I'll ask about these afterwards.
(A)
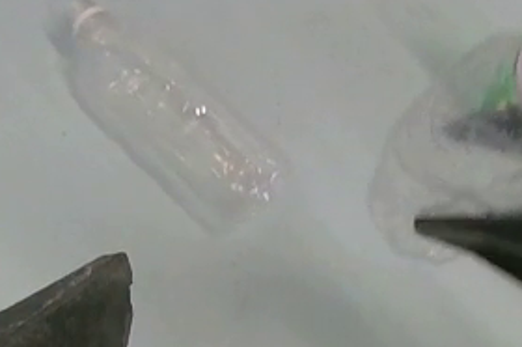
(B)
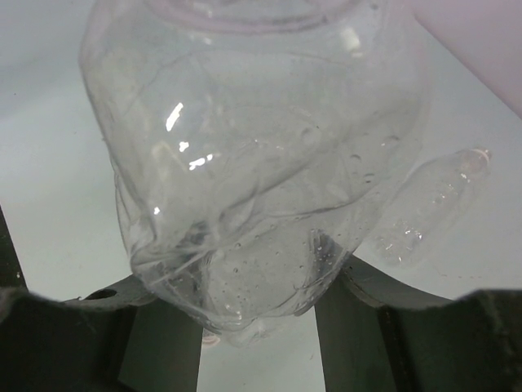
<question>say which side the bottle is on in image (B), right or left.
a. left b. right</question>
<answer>b. right</answer>
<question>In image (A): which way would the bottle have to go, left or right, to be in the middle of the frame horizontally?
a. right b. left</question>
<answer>a. right</answer>
